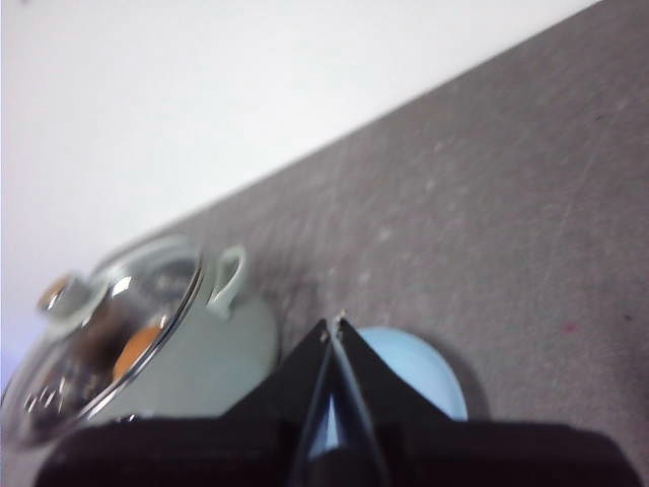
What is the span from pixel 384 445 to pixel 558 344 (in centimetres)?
29.9

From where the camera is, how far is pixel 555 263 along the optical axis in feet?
1.22

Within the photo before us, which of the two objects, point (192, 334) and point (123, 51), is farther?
point (123, 51)

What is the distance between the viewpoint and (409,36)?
699mm

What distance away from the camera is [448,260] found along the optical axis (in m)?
0.45

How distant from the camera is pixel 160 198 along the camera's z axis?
0.97 m

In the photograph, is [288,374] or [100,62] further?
[100,62]

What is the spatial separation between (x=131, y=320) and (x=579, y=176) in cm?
48.4

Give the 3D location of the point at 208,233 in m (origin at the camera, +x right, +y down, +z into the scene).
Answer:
(-0.229, -0.015, 0.844)

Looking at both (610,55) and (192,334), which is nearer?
(192,334)

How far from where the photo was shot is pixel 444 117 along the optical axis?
2.145 ft

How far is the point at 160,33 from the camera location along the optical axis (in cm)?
73.5

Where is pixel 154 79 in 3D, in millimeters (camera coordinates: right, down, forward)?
(-305, -279, 789)

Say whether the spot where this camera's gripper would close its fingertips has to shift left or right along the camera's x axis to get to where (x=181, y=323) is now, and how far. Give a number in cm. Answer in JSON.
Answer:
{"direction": "left", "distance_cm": 12.3}

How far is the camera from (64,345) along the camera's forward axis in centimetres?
47.9

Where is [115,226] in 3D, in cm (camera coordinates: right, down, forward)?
(-49.1, -3.5, 103.7)

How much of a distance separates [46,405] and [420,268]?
39.2 cm

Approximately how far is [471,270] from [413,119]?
0.36m

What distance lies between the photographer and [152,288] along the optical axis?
0.52 m

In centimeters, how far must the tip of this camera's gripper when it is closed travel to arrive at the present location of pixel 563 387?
23.7

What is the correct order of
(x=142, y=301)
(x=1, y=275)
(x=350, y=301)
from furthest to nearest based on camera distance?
(x=1, y=275)
(x=142, y=301)
(x=350, y=301)

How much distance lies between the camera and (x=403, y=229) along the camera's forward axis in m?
0.52

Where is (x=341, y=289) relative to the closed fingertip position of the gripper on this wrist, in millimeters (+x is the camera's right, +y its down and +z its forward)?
(10, 27, 374)

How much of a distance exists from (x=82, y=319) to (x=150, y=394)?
0.10 meters

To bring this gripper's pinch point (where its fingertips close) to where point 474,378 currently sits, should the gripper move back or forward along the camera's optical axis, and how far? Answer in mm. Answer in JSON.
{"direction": "forward", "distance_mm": 208}

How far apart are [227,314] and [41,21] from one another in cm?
66.2

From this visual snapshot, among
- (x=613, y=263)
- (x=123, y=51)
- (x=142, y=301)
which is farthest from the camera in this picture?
(x=123, y=51)
